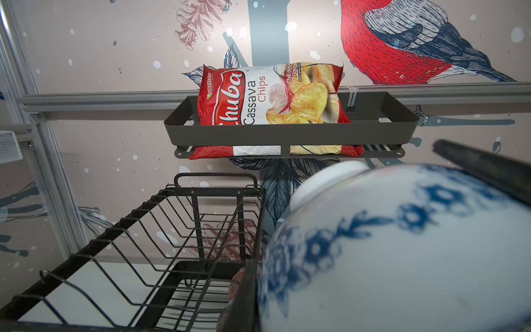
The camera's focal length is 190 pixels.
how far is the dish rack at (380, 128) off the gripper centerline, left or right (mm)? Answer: right by 175
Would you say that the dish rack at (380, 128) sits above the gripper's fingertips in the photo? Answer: yes
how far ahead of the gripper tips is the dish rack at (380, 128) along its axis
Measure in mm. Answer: 204
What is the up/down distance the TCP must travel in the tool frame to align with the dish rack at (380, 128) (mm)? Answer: up by 5
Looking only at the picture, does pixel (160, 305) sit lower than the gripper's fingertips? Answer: yes
